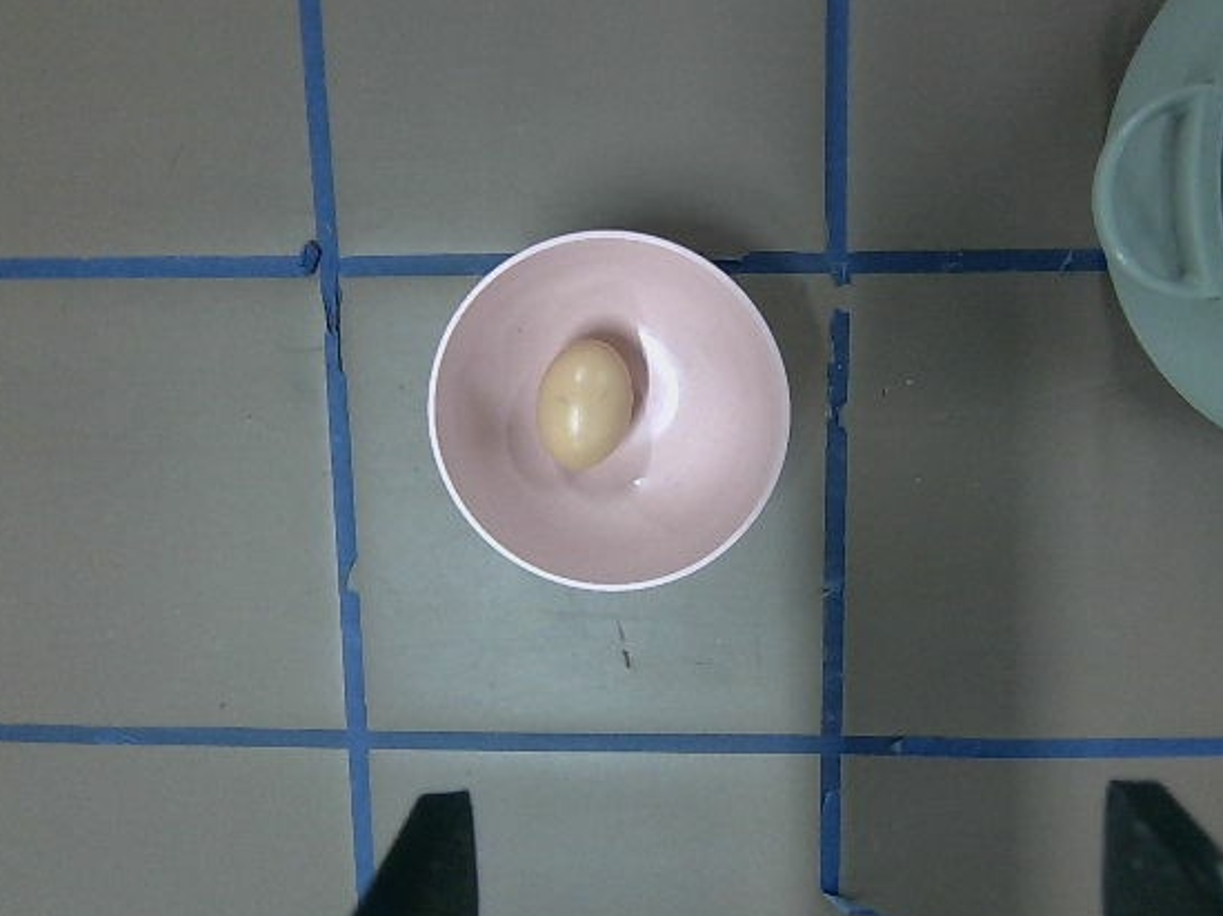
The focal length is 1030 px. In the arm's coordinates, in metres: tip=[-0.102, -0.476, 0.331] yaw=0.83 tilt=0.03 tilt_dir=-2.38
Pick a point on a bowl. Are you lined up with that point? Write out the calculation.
Bowl: at (697, 465)
Spot straight below the gripper: (755, 517)
Offset right in the image ≈ -0.025 m
Offset up in the image ≈ 0.014 m
Image right, in the arm's axes = (cos(yaw), sin(yaw)) = (cos(0.83), sin(0.83)) = (0.675, 0.738)
Image up, in the arm's axes = (-sin(yaw), cos(yaw)) = (-0.738, 0.675)
Move = offset right × image right + offset up × image up = -0.025 × (0.675, 0.738) + 0.014 × (-0.738, 0.675) = (-0.027, -0.009) m
Goal = tip + move = (-0.102, -0.476) + (-0.027, -0.009) = (-0.129, -0.485) m
Distance to move = √((-0.027)² + (-0.009)²) = 0.028 m
Lined up (within 0.02 m)? 0.028 ≥ 0.02, so no
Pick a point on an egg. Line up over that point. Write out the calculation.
Egg: at (581, 399)
Spot straight below the gripper: (755, 517)
Offset right in the image ≈ -0.073 m
Offset up in the image ≈ 0.047 m
Image right, in the arm's axes = (cos(yaw), sin(yaw)) = (cos(0.83), sin(0.83)) = (0.675, 0.738)
Image up, in the arm's axes = (-sin(yaw), cos(yaw)) = (-0.738, 0.675)
Move = offset right × image right + offset up × image up = -0.073 × (0.675, 0.738) + 0.047 × (-0.738, 0.675) = (-0.084, -0.022) m
Goal = tip + move = (-0.102, -0.476) + (-0.084, -0.022) = (-0.186, -0.498) m
Distance to move = √((-0.084)² + (-0.022)²) = 0.087 m
Lined up before the move (within 0.02 m)? 0.087 ≥ 0.02, so no
